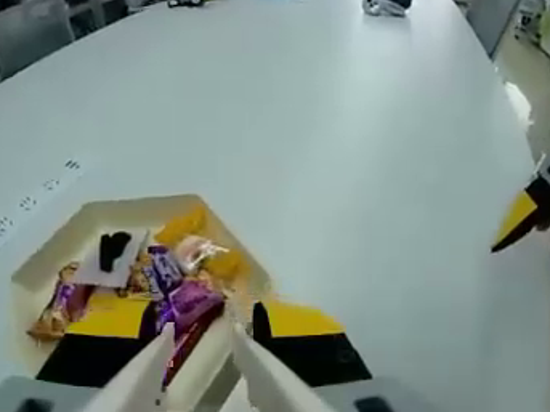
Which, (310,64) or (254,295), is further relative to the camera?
(310,64)

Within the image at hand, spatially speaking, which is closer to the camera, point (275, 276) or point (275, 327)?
point (275, 327)

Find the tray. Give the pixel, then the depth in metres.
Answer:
[48,271], 0.245 metres

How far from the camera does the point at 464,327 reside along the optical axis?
23.2 centimetres

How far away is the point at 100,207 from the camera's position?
28.6 centimetres

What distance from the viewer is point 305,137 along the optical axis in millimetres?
415

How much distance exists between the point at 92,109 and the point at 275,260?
416mm

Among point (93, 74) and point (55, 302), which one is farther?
point (93, 74)

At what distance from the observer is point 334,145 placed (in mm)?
401

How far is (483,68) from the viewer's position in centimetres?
57.7

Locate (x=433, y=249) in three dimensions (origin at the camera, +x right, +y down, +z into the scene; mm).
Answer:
(149, 44, 289)

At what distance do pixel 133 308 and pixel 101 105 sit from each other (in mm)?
513

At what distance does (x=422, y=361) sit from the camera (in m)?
0.218

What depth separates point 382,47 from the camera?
25.38 inches

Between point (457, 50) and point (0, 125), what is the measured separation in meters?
0.997

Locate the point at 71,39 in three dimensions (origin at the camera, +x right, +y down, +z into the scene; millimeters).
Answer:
(-1012, -838, 1334)

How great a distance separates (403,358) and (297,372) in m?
0.189

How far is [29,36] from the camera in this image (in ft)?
3.960
